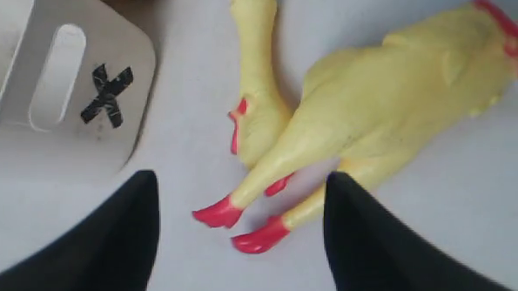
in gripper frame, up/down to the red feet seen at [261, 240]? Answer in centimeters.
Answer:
Approximately 13.0cm down.
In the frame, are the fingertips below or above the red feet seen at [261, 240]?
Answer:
In the frame, the fingertips are above the red feet seen at [261, 240].
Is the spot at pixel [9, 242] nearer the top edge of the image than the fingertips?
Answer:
No.
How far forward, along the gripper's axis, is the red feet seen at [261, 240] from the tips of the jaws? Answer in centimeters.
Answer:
Approximately 13.7cm.
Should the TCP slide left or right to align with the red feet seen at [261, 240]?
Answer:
Easy: right.
